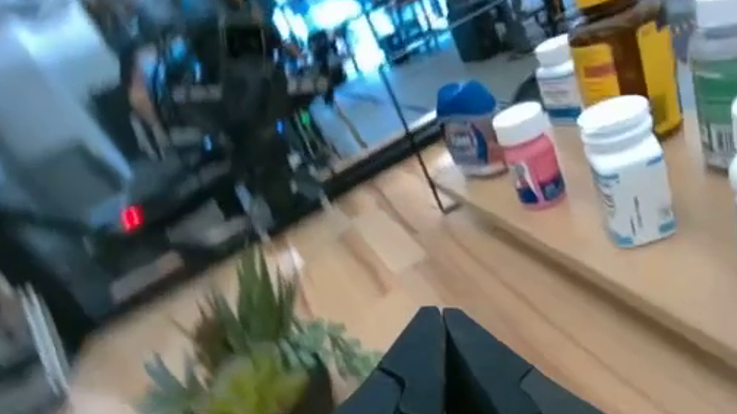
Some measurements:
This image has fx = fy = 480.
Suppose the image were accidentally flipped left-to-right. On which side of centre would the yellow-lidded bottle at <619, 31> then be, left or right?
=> Left
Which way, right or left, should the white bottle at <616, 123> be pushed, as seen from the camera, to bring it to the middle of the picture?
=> Left
